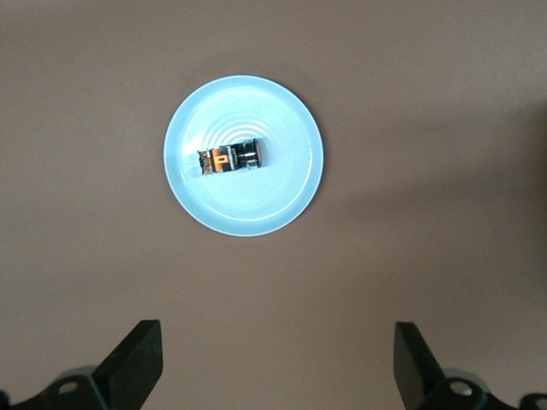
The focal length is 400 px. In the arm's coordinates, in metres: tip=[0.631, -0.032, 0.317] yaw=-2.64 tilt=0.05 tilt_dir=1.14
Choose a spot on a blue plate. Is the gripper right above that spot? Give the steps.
Blue plate: pixel (279, 200)
Spot straight below the gripper: (305, 213)
Offset right in the picture ≈ -0.031 m
Offset up in the picture ≈ 0.018 m
Picture right, in the arm's axes = (cos(yaw), sin(yaw)) = (cos(-2.64), sin(-2.64)) = (-0.877, -0.481)
Picture up, in the arm's axes = (-sin(yaw), cos(yaw)) = (0.481, -0.877)
Move = offset right × picture right + offset up × picture up = -0.031 × (-0.877, -0.481) + 0.018 × (0.481, -0.877) = (0.036, -0.001) m
Target = tip + move = (0.631, -0.032) + (0.036, -0.001) = (0.667, -0.033) m
Length of the move = √(0.036² + (-0.001)²) = 0.036 m
Lined up (within 0.02 m)? 0.036 ≥ 0.02, so no
